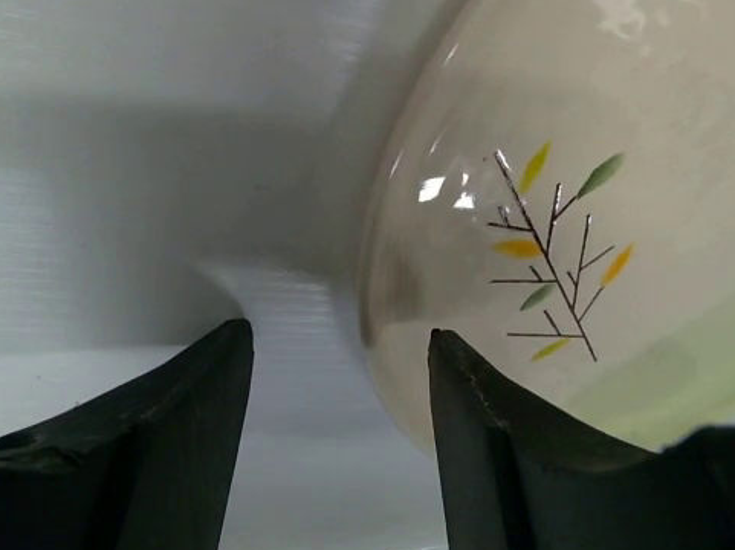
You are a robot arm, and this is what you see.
Q: What is the current distance between the fingertips and the plate seen at (619, 203)?
A: 83 millimeters
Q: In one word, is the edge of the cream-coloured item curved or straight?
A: Curved
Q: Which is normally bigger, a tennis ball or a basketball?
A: A basketball is normally bigger than a tennis ball.
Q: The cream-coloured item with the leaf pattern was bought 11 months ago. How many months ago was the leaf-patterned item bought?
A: It was bought 11 months ago.
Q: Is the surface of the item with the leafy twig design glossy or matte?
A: Glossy
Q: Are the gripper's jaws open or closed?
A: The gripper is open.
